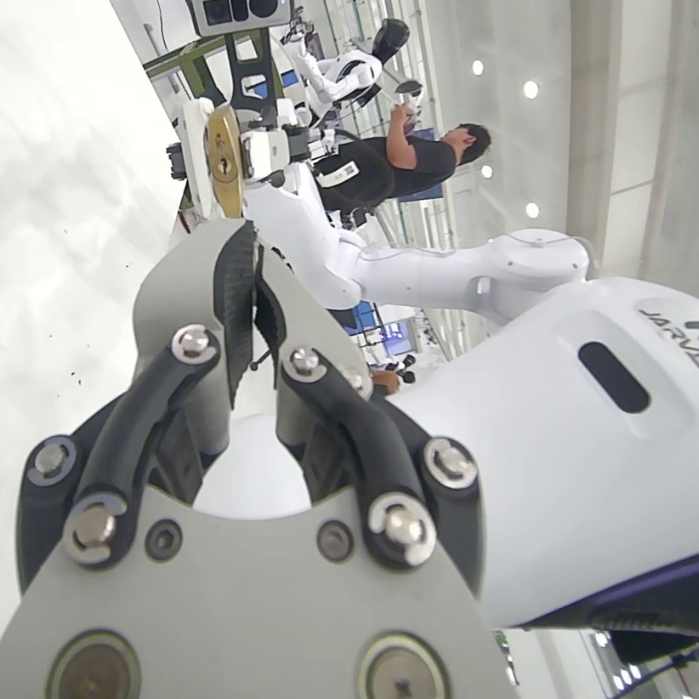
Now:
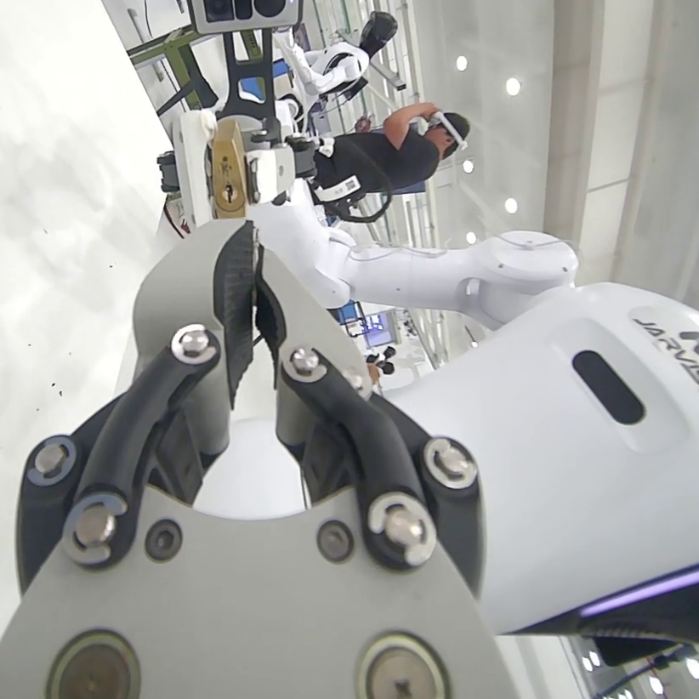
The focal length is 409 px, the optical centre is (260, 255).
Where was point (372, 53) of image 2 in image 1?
[384, 60]
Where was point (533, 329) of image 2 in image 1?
[540, 322]
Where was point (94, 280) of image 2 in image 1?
[111, 276]
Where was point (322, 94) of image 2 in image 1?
[336, 102]
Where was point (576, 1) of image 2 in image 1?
[593, 2]
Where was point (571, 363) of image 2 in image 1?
[576, 355]
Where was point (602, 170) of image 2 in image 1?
[625, 172]
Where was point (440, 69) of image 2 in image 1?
[455, 74]
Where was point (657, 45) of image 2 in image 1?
[677, 44]
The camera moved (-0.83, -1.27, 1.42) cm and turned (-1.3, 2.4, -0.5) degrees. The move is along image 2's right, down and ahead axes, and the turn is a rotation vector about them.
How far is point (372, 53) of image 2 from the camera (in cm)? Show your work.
In image 1: (384, 60)
Lens distortion: small
Corrected for the turn = (384, 60) rotated by (1.3, -2.4, 0.5) degrees = (369, 52)
Disparity in x = 369 - 372 = -3 px, too small to triangulate
Estimated depth ≈ 251.3 cm
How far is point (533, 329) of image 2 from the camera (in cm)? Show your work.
In image 1: (540, 322)
Lens distortion: too large to triangulate
Estimated depth ≈ 38.0 cm
